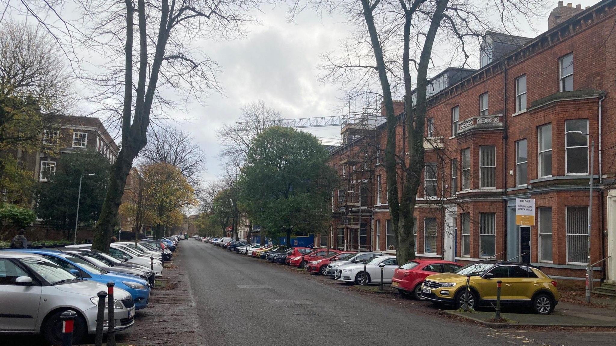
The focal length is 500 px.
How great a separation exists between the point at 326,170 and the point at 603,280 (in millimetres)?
26728

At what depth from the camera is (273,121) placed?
2249 inches

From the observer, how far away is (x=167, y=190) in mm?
52656

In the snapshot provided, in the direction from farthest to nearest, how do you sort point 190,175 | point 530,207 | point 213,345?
1. point 190,175
2. point 530,207
3. point 213,345

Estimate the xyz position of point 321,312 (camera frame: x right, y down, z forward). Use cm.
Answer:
(35, 368, 1308)

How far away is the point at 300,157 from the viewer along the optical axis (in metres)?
47.3

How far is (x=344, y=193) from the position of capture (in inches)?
1897

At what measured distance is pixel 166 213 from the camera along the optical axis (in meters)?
55.5

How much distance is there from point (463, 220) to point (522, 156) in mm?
5037

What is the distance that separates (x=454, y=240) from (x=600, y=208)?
35.7ft

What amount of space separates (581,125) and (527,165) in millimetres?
3847

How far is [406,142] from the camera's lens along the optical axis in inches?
1483

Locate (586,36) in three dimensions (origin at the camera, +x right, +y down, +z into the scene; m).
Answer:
(12.03, -5.90, 21.39)

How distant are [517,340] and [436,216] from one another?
22.2 meters

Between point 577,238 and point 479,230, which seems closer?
point 577,238

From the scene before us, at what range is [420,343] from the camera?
9.44m

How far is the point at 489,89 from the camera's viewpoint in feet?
91.8

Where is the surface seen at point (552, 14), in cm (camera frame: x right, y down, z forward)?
(1337, -870, 2712)

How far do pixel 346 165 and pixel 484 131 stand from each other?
21033 mm

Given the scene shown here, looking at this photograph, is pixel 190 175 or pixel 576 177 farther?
pixel 190 175

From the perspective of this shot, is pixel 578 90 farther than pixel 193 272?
No

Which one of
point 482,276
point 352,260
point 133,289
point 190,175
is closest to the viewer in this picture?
point 133,289

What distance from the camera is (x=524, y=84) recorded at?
25.4 meters
